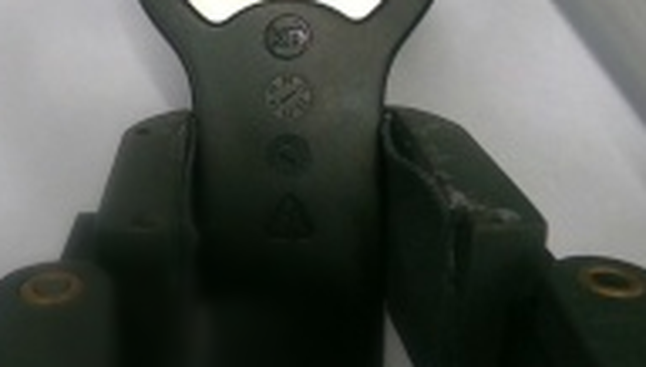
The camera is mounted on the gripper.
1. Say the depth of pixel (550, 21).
Around 4.9 in.
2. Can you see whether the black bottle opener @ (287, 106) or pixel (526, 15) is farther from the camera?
Pixel (526, 15).
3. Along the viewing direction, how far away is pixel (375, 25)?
Around 3.6 in.
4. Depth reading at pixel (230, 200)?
Around 3.6 in.
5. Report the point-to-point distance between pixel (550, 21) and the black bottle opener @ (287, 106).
Around 2.2 in.
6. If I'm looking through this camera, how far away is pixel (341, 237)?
Around 3.7 in.
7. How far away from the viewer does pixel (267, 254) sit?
Around 3.6 in.
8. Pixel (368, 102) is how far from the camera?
Around 3.6 in.
